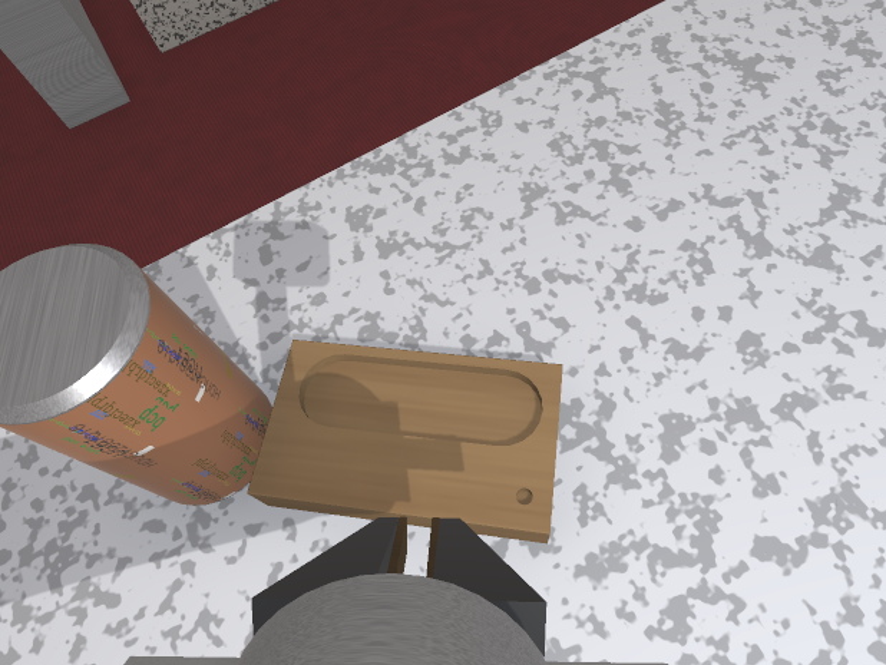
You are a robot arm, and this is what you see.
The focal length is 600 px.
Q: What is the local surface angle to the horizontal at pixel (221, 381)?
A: ~90°
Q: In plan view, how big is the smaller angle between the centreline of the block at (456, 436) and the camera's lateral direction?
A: ~9°
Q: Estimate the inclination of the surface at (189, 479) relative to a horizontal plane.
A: ~90°
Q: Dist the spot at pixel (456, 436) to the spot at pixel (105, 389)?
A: ~5.5 inches
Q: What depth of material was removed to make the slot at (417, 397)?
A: ~0.3 inches
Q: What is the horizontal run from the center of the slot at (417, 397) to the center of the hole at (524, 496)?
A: ~2.5 inches
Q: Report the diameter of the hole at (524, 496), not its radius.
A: ~0.3 inches
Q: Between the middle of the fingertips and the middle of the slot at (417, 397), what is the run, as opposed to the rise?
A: ~3.0 inches
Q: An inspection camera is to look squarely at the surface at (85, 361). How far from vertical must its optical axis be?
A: ~0°
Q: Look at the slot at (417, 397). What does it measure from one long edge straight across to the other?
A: ~1.4 inches
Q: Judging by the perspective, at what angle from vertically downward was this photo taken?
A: ~29°
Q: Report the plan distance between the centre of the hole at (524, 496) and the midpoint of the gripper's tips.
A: ~1.6 inches
